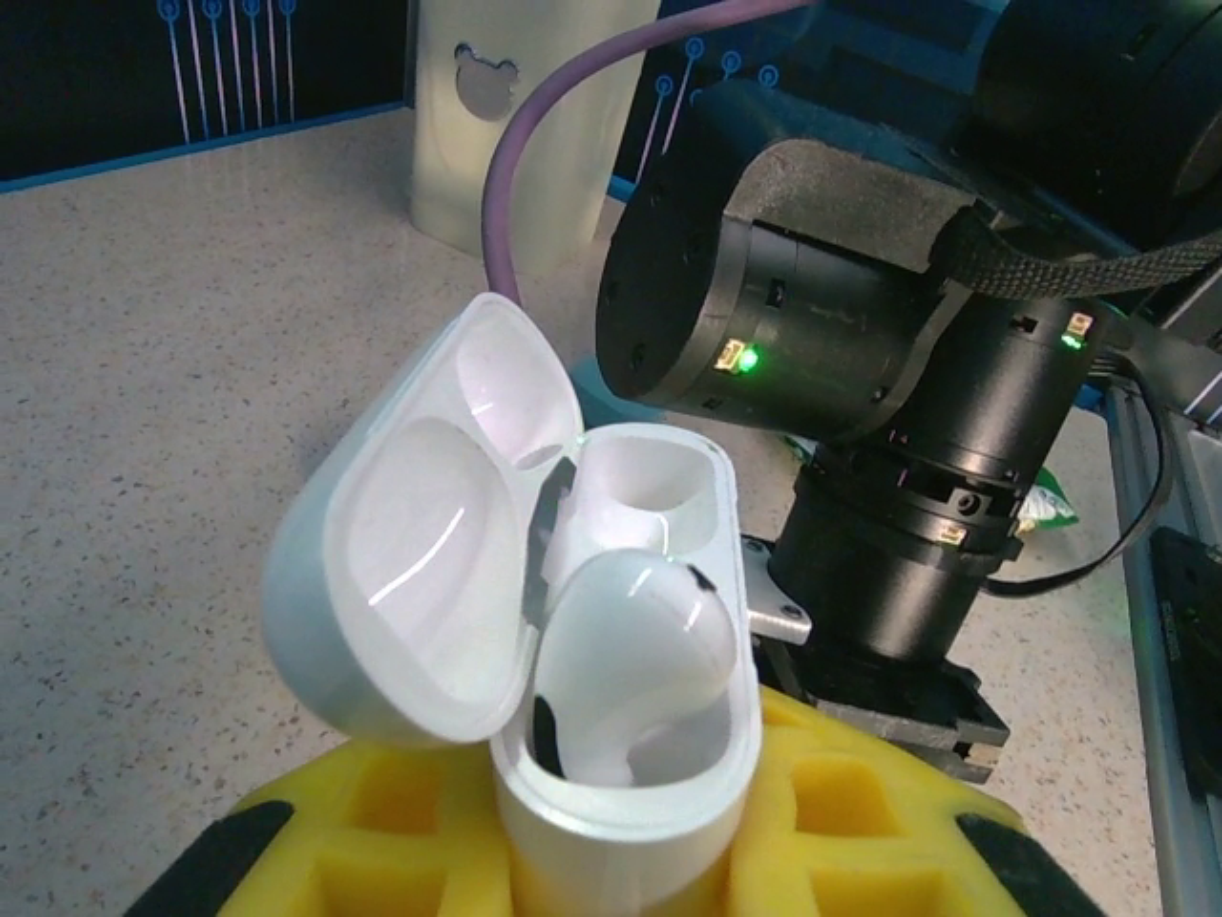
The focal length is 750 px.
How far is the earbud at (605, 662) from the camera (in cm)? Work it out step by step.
Physical span ≈ 1.5 cm
Edge pixels: (543, 636), (709, 705)
Span in the image = √((709 − 543)² + (705 − 636)²) = 180 px
Distance from the camera = focal length × physical span / span in the image = 750 × 1.5 / 180 = 6.2 cm
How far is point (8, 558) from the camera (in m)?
0.277
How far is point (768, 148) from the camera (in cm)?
13.2
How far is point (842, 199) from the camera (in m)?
0.141
